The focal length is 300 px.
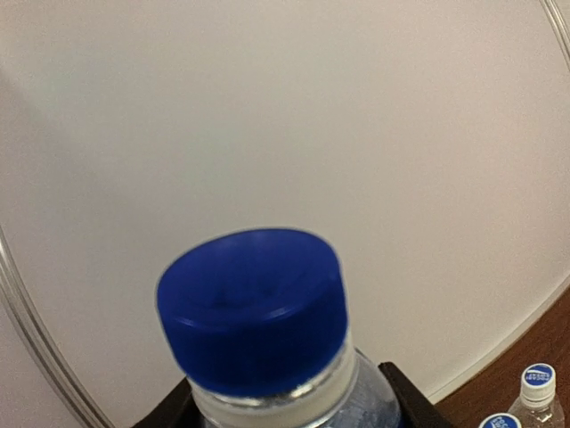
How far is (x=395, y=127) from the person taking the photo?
373mm

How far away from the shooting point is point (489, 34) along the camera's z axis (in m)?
0.40

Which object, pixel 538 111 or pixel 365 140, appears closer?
pixel 365 140

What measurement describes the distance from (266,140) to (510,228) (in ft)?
1.43

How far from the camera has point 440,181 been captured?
1.288ft

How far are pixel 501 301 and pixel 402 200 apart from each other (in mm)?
296

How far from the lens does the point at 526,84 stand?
0.42 metres

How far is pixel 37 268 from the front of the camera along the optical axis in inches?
11.69

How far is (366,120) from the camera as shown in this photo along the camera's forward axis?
36.4cm

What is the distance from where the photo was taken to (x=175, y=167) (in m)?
0.33

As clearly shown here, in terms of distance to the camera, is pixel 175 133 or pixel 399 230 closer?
pixel 175 133

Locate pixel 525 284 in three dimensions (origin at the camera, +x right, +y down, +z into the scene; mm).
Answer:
(450, 119, 452)

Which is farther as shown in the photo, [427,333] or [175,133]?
[427,333]

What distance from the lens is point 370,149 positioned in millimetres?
368

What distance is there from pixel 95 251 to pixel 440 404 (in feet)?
1.82

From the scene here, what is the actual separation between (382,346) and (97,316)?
0.40 metres

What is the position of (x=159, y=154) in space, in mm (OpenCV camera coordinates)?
(-155, -80, 321)
